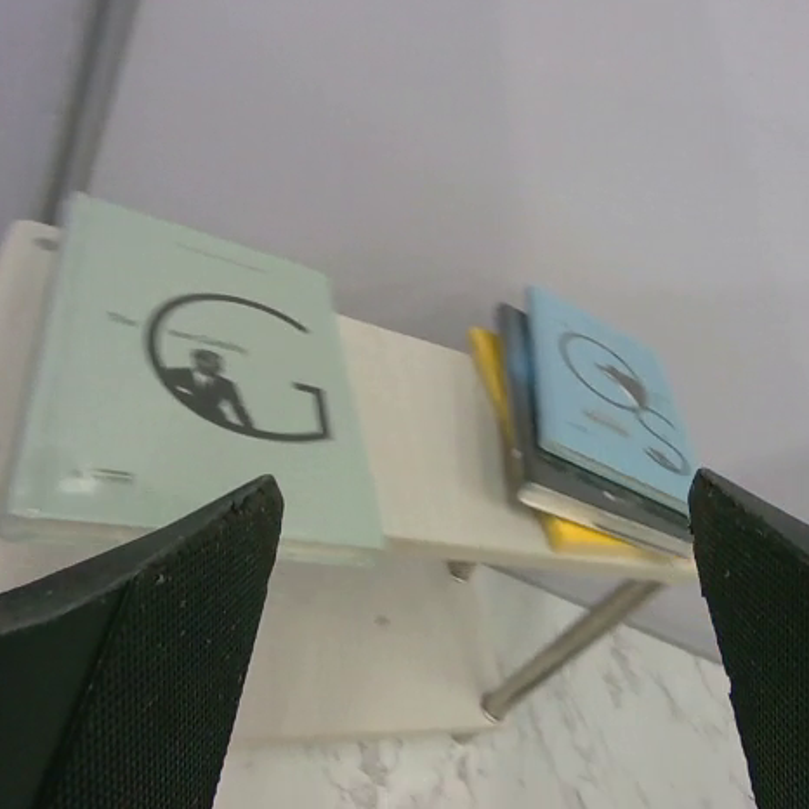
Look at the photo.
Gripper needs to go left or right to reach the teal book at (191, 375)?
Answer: left
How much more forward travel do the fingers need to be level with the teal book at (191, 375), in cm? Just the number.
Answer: 12.9
